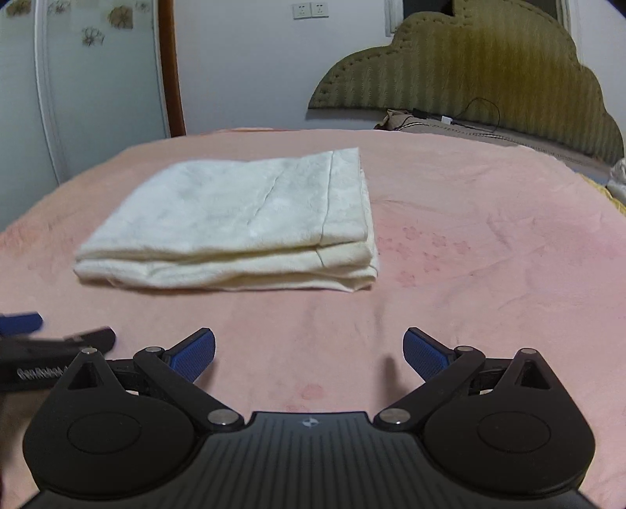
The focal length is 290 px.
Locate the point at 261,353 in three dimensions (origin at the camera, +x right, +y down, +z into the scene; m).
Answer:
(-0.032, 0.057, 0.178)

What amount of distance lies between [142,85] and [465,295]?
5.375 ft

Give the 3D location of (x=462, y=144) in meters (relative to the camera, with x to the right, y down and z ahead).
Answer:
(0.361, -0.283, 0.593)

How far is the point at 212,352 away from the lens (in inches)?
4.96

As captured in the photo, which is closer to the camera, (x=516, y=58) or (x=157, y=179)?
(x=157, y=179)

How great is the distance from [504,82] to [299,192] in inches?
59.57

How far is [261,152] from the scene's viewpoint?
52.5 centimetres

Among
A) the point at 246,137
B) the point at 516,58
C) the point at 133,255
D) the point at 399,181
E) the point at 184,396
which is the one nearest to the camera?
the point at 184,396

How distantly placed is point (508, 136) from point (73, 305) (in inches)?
66.53

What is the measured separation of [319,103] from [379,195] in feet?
3.874

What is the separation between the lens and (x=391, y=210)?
0.325 m

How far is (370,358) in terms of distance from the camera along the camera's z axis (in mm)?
172

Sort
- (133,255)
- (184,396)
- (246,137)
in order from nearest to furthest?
(184,396), (133,255), (246,137)

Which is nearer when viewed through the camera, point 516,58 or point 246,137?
point 246,137

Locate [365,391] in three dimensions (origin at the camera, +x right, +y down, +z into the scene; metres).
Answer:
(0.031, 0.073, 0.153)

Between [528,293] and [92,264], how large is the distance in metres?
0.389

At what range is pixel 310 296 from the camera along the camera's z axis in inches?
8.60

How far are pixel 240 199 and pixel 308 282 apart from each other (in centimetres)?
13.8

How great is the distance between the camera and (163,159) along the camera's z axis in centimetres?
52.5

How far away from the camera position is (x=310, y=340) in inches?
7.30

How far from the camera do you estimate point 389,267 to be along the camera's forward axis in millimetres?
243

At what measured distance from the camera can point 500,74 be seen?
1.022 meters

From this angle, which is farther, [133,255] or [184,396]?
[133,255]
